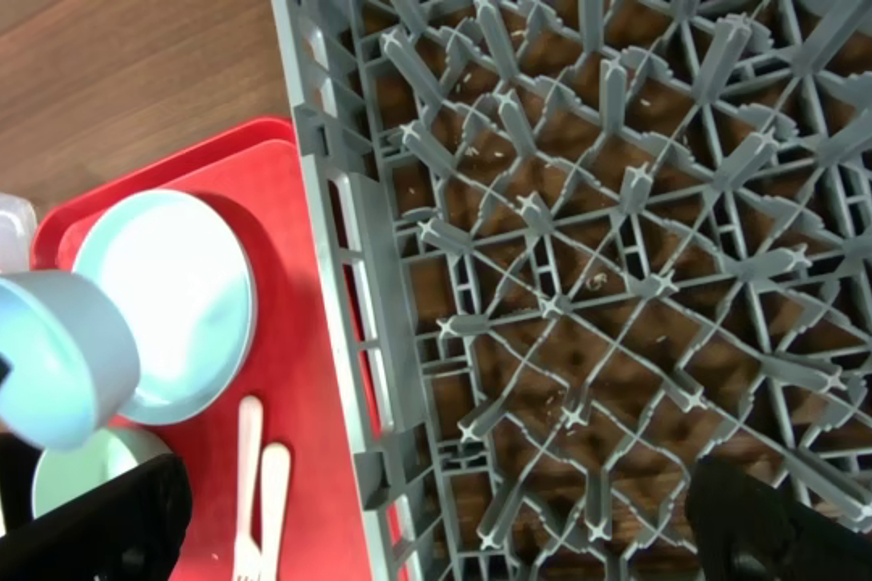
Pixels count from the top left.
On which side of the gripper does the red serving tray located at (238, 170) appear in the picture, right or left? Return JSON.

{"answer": "left"}

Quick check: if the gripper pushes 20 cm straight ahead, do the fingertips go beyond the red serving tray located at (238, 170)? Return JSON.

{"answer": false}

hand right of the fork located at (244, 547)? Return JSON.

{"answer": true}

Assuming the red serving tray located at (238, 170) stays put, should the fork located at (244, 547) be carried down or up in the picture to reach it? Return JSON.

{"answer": "up"}

